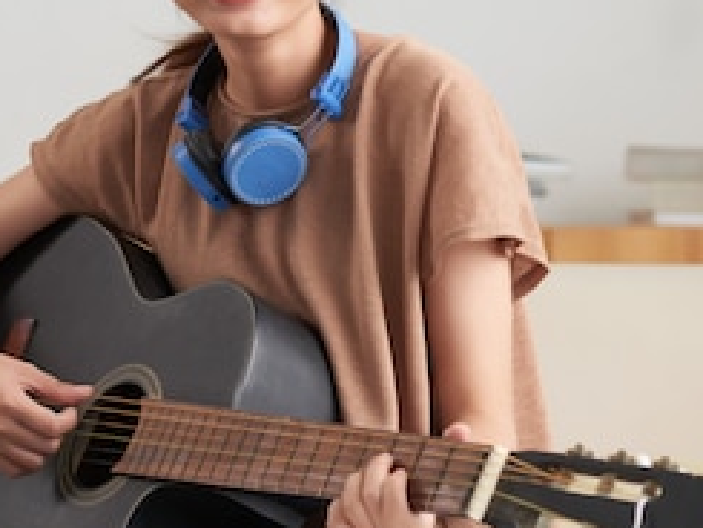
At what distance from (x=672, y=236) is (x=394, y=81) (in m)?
1.28

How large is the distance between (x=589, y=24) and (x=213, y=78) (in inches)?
57.5

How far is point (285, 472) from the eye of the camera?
186cm

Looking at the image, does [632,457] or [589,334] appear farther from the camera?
[589,334]

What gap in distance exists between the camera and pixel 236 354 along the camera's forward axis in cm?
196

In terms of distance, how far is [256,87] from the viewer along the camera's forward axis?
2.11 metres

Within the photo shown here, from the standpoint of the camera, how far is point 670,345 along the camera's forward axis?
271 cm

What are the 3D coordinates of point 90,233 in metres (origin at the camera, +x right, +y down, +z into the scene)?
(-0.25, -0.03, 2.26)

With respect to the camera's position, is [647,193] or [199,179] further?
[647,193]

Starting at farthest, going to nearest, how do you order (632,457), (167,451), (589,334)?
(589,334) > (167,451) > (632,457)

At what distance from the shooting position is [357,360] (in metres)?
2.00

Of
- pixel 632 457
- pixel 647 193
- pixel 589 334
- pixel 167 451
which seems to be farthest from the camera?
pixel 647 193

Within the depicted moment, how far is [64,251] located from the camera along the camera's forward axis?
2.29 metres

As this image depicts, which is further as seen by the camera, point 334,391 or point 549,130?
point 549,130

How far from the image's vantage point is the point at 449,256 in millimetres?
1949

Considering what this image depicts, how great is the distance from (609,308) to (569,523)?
120 cm

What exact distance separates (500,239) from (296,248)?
0.19 metres

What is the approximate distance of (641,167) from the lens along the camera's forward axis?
10.9ft

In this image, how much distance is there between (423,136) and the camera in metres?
1.99

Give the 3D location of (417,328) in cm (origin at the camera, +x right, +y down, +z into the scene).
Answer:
(5, 5, 198)

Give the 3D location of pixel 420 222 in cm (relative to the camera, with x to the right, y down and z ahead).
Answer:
(6, -3, 199)

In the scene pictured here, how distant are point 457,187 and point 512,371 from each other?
0.68 feet

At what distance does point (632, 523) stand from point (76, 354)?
801 mm
